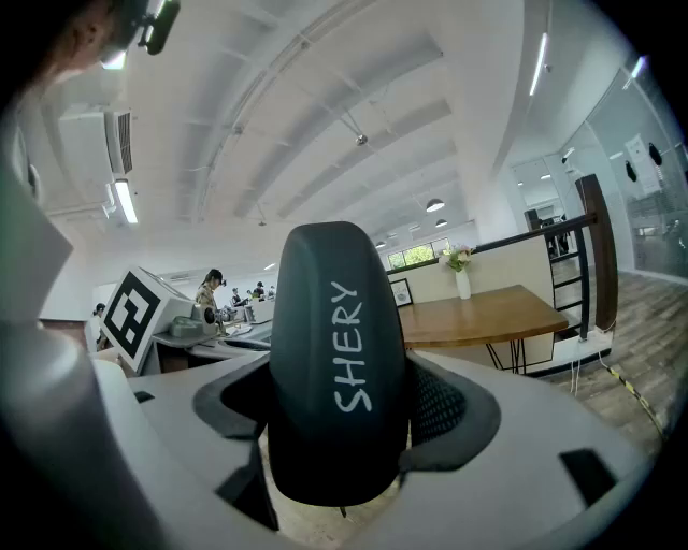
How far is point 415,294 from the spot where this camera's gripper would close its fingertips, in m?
1.18

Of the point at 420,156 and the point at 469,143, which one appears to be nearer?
the point at 469,143

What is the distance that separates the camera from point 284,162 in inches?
107.99

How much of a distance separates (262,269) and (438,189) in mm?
6453

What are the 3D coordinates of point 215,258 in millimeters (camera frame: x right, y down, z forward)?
(-3521, -373, 3789)

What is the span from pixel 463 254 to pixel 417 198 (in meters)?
5.31

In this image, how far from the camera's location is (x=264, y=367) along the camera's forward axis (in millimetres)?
79

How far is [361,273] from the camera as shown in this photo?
0.09 m

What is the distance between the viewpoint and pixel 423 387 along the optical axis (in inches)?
2.76

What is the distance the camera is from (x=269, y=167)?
279.5 cm

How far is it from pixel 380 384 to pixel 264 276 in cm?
572.2

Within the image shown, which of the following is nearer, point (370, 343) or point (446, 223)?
point (370, 343)

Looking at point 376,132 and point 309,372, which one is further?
point 376,132

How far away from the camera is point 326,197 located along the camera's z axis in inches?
176.56

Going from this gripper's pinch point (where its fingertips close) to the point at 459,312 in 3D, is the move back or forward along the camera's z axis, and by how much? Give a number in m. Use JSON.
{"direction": "forward", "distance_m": 0.605}

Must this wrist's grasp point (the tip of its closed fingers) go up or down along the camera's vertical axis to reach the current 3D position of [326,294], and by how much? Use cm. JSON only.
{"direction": "up", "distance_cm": 4.1}

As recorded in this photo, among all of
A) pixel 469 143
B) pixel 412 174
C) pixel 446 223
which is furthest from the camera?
pixel 446 223

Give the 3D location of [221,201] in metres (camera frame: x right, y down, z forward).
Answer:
(-2.857, -1.661, 3.121)

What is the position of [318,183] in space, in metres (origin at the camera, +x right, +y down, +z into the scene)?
(-0.642, -2.306, 3.883)

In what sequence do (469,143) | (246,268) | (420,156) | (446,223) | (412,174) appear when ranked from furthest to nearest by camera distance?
(446,223) > (246,268) > (412,174) > (420,156) > (469,143)

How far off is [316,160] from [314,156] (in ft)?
0.47

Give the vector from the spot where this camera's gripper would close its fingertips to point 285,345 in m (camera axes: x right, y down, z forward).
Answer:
(-0.022, -0.017, -0.033)

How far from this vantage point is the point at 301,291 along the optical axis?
0.08 meters

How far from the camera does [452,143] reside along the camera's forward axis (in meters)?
2.91

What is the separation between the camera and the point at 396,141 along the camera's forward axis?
2.90 metres

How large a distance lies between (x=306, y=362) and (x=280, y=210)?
511.1 cm

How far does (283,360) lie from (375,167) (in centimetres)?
454.9
